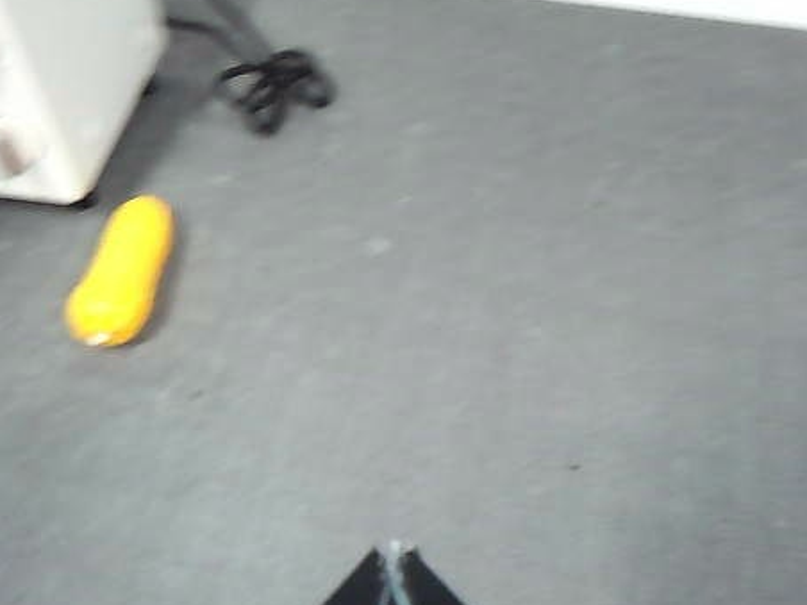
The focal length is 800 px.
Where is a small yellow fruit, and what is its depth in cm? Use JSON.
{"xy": [108, 307], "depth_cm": 51.8}
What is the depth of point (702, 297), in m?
0.577
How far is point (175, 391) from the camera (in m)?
0.526
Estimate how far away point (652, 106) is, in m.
0.692
